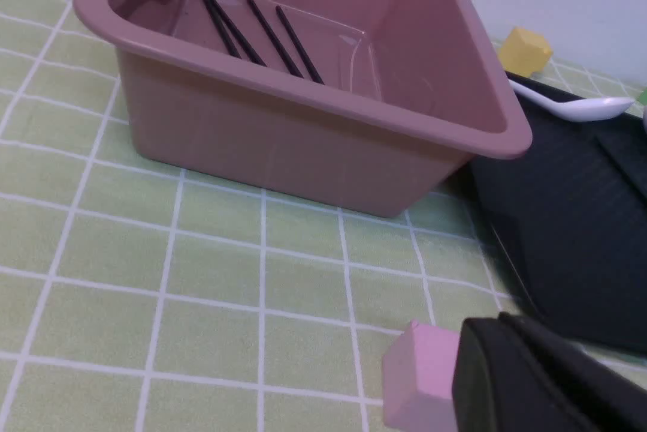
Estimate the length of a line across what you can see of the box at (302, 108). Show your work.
Actual span ~ 20.7 cm
Edge pixels: (127, 108), (521, 108)
Span in the image = 521 - 127 = 394 px
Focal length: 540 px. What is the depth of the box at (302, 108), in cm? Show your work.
Distance from the camera = focal length * actual span / span in the image = 540 * 20.7 / 394 = 28.4 cm
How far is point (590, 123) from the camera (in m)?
0.521
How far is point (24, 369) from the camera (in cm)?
20.9
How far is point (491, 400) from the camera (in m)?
0.090
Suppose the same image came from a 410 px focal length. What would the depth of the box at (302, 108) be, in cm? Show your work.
Distance from the camera = focal length * actual span / span in the image = 410 * 20.7 / 394 = 21.5 cm
